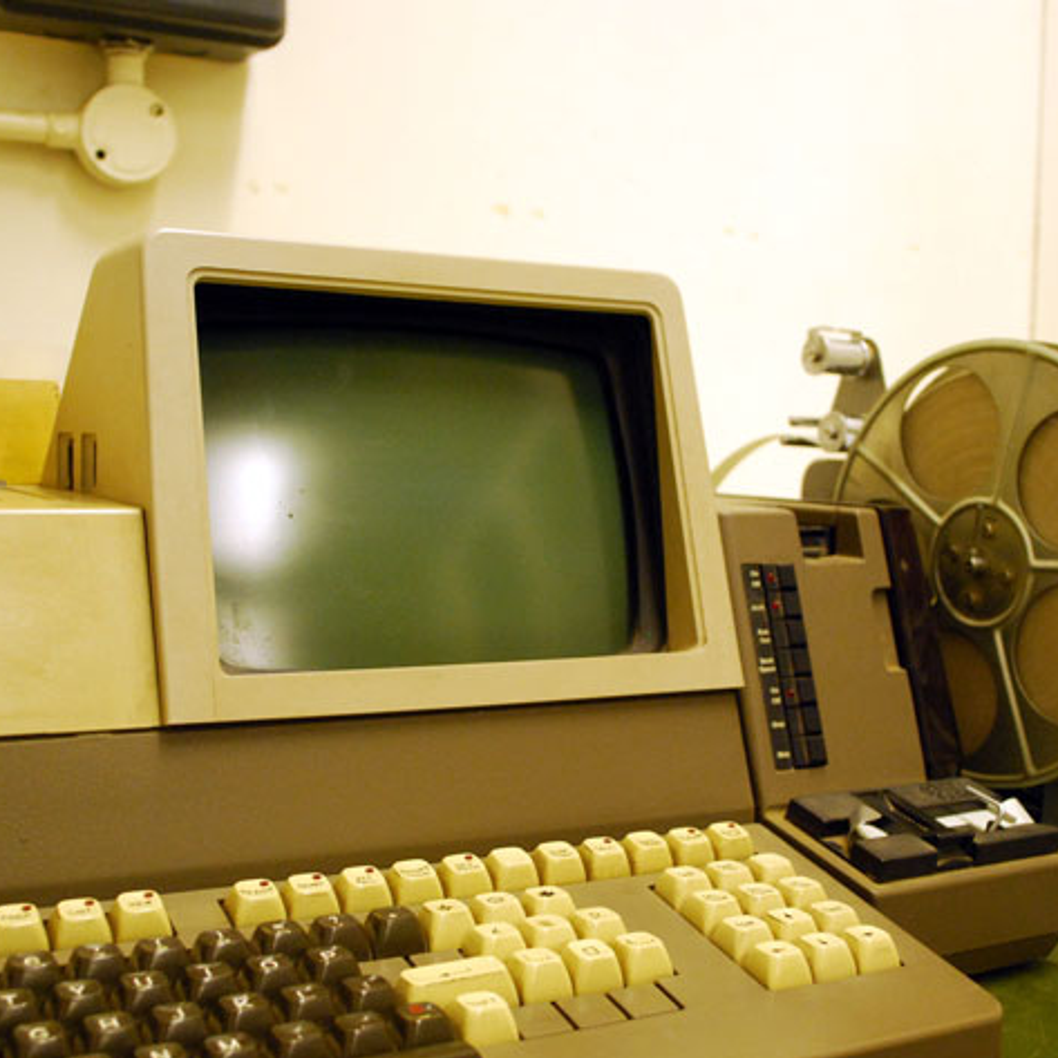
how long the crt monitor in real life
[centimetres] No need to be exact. about 32 cm
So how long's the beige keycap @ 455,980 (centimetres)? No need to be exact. about 4 cm
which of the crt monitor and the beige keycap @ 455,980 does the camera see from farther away the crt monitor
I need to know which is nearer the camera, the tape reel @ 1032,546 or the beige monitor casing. the beige monitor casing
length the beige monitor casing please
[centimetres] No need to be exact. about 30 cm
